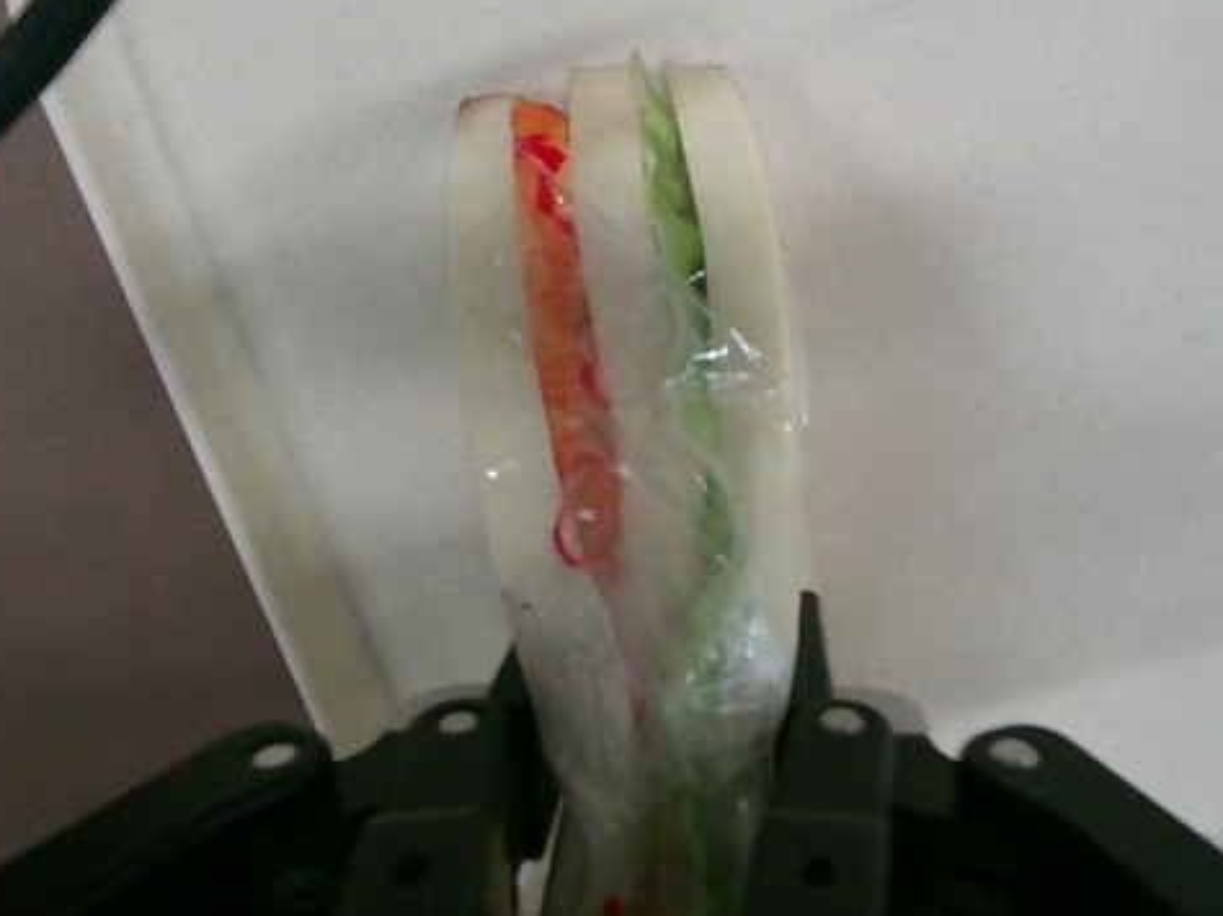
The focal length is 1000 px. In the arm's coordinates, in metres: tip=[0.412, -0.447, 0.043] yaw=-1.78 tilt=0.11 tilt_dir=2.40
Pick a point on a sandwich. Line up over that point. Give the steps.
Sandwich: pixel (625, 437)
Spot straight below the gripper: (681, 640)
Offset right in the picture ~ -0.003 m
Offset up in the picture ~ 0.046 m
Picture right, in the arm's axes = (cos(yaw), sin(yaw)) = (cos(-1.78), sin(-1.78)) = (-0.208, -0.978)
Picture up, in the arm's axes = (-sin(yaw), cos(yaw)) = (0.978, -0.208)
Move = offset right * picture right + offset up * picture up = -0.003 * (-0.208, -0.978) + 0.046 * (0.978, -0.208) = (0.046, -0.007) m
Target = tip + move = (0.412, -0.447) + (0.046, -0.007) = (0.458, -0.454) m
Length of the move = sqrt(0.046**2 + (-0.007)**2) = 0.047 m
Lined up before moving (within 0.02 m)? 0.047 >= 0.02, so no
